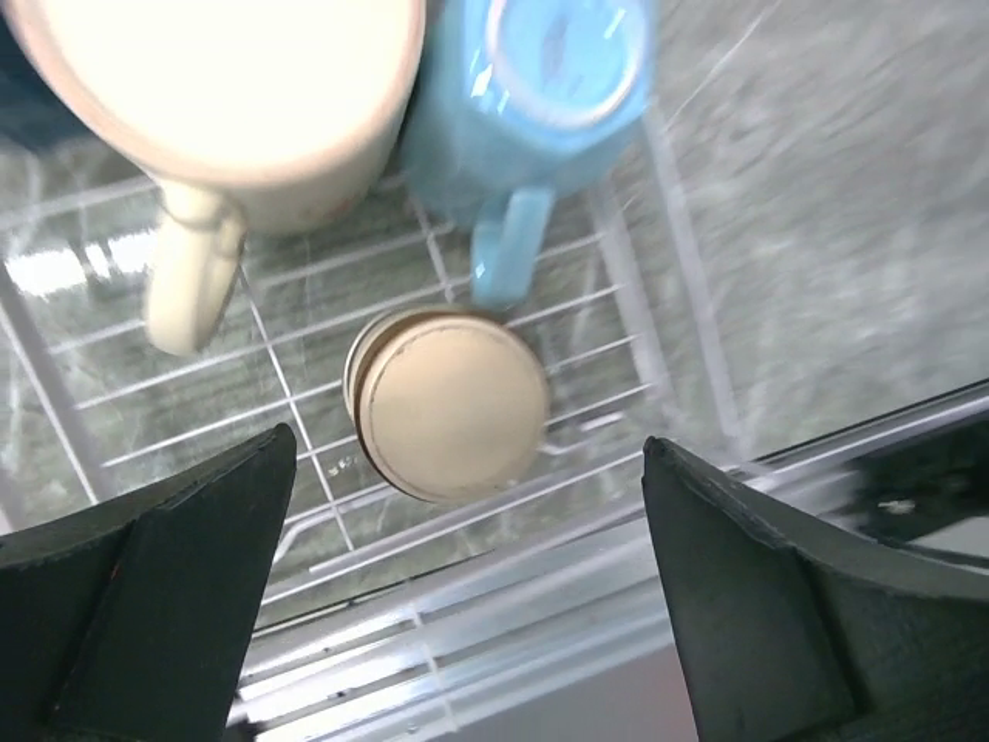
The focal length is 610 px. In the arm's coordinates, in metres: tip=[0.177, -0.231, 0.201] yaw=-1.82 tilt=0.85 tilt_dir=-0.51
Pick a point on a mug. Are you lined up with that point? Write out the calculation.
Mug: at (258, 108)
Spot straight below the gripper: (429, 417)
Gap right in the picture ≈ -0.050 m
Gap up in the picture ≈ 0.086 m
Picture right, in the arm's axes = (cos(yaw), sin(yaw)) = (cos(-1.82), sin(-1.82)) = (-0.247, -0.969)
Picture up, in the arm's axes = (-sin(yaw), cos(yaw)) = (0.969, -0.247)
Move = gap right × picture right + gap up × picture up = -0.050 × (-0.247, -0.969) + 0.086 × (0.969, -0.247) = (0.096, 0.027) m
Goal = tip + move = (0.177, -0.231) + (0.096, 0.027) = (0.273, -0.204) m
Distance to move = √(0.096² + 0.027²) = 0.100 m
Lined up (within 0.02 m)? 0.100 ≥ 0.02, so no
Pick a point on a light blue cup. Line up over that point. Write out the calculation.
Light blue cup: at (530, 99)
Spot straight below the gripper: (429, 417)
Gap right in the picture ≈ 0.023 m
Gap up in the picture ≈ 0.096 m
Picture right, in the arm's axes = (cos(yaw), sin(yaw)) = (cos(-1.82), sin(-1.82)) = (-0.247, -0.969)
Picture up, in the arm's axes = (-sin(yaw), cos(yaw)) = (0.969, -0.247)
Move = gap right × picture right + gap up × picture up = 0.023 × (-0.247, -0.969) + 0.096 × (0.969, -0.247) = (0.087, -0.046) m
Goal = tip + move = (0.177, -0.231) + (0.087, -0.046) = (0.264, -0.277) m
Distance to move = √(0.087² + (-0.046)²) = 0.098 m
Lined up before the move (within 0.02 m)? 0.098 ≥ 0.02, so no
